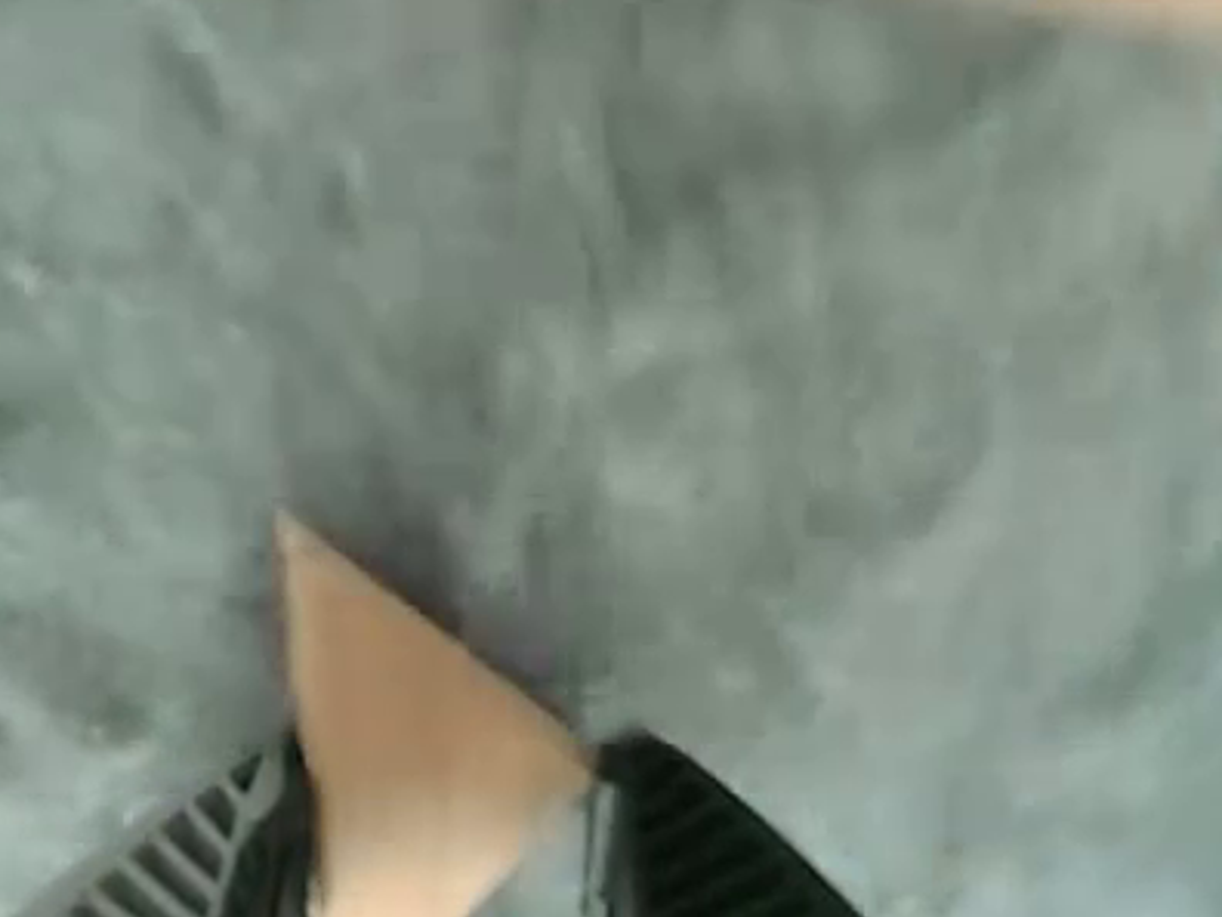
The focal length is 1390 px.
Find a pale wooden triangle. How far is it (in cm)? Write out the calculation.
Location: (381, 674)
Edges: (313, 782), (590, 759)
Span in the image = sqrt((590 - 313)^2 + (782 - 759)^2) = 278 px
Real span ≈ 2.4 cm
Depth = focal length * real span / span in the image = 1390 * 2.4 / 278 = 12.0 cm
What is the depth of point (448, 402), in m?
0.109
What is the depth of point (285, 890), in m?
0.112
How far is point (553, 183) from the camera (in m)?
0.101
